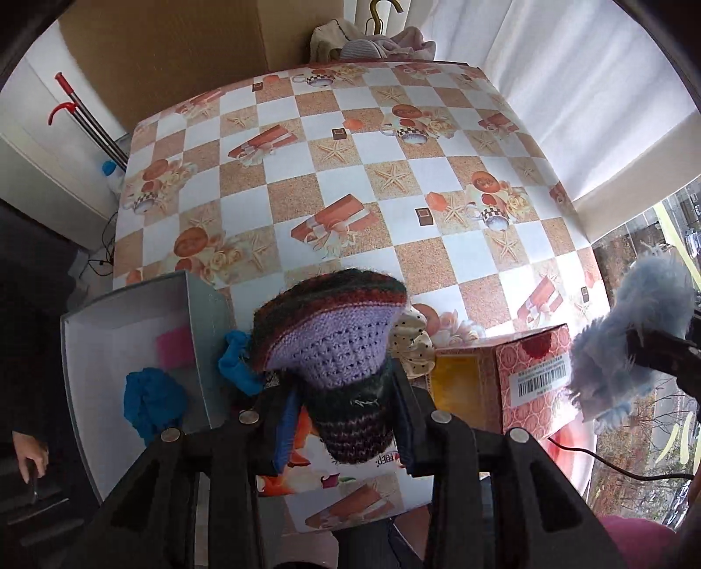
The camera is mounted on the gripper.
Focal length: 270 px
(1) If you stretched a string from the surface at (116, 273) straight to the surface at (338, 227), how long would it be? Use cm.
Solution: approx. 33.2 cm
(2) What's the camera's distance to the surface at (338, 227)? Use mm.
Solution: approx. 314 mm
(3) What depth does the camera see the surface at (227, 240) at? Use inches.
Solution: approx. 12.0 in
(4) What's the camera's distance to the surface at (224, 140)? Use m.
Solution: approx. 0.337 m
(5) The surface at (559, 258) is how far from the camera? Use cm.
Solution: approx. 32.2 cm
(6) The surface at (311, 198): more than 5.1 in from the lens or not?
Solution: yes
